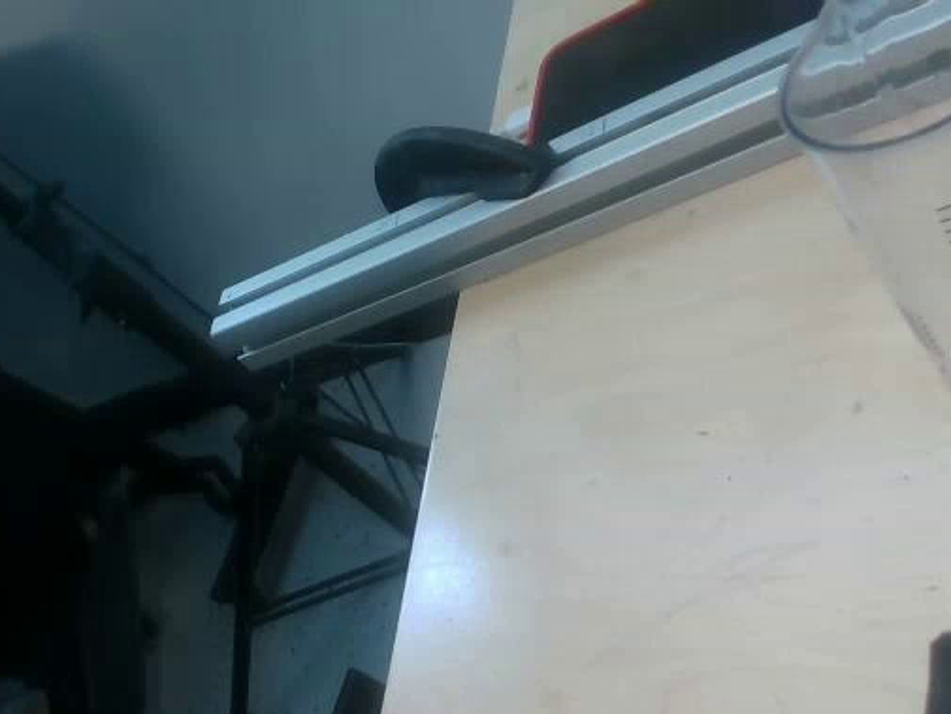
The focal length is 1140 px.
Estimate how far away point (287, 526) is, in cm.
177.5
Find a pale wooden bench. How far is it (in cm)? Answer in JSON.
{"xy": [676, 624], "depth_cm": 32.8}
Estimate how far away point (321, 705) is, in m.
1.513
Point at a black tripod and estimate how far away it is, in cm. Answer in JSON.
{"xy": [245, 566], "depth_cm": 170.4}
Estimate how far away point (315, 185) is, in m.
1.466
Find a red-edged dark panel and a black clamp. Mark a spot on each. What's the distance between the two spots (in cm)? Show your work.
Red-edged dark panel: pixel (656, 48), depth ≈ 46.1 cm
Black clamp: pixel (451, 166), depth ≈ 45.3 cm
Difference across the image ≈ 9.6 cm
Depth difference = 46.1 - 45.3 = 0.8 cm
Straight-line distance = √(difference across the image² + depth difference²) = √(9.6² + 0.8²) = 9.6 cm
